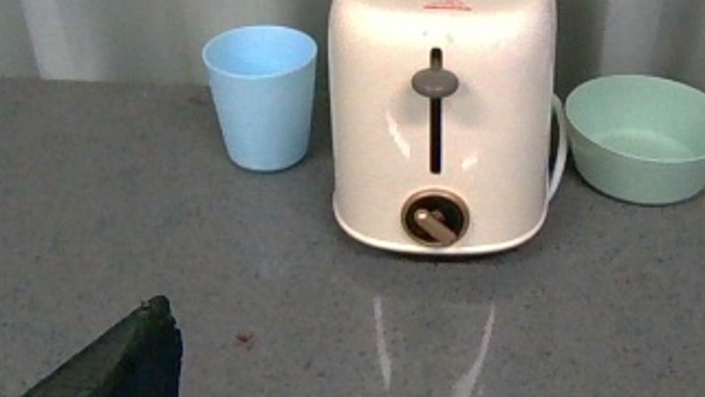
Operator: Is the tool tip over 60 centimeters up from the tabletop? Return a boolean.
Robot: False.
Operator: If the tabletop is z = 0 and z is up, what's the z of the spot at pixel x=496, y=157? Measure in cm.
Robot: About 8.8 centimeters.
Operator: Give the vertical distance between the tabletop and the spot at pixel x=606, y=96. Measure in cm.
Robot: About 3.5 centimeters.
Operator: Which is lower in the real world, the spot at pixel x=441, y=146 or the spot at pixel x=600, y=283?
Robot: The spot at pixel x=600, y=283.
